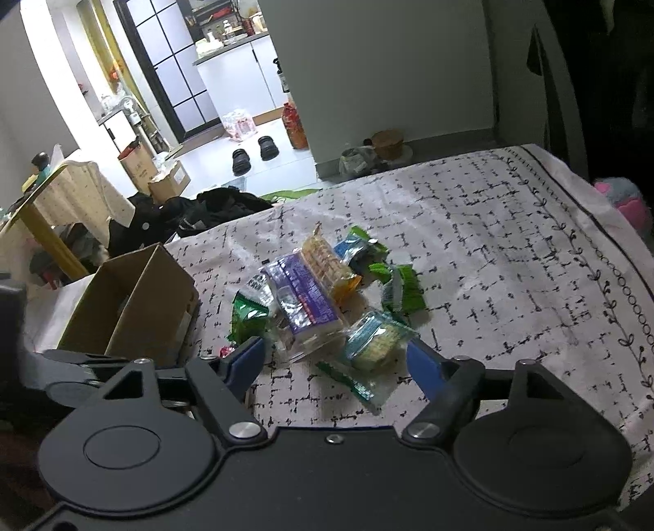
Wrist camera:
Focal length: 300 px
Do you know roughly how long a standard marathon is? A standard marathon is about 42.2 kilometres long.
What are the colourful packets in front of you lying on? A bed with a patterned cover
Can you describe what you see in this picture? Several colourful packets lie in a pile on a bed with a black-and-white patterned cover, with a cardboard box to the left, a pair of dark slippers on the floor beyond, and your black gripper in the foreground.
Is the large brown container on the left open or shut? It is open.
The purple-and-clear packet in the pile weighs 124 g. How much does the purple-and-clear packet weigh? The purple-and-clear packet weighs 124 g.
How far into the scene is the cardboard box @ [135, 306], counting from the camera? 0.280 meters, roughly.
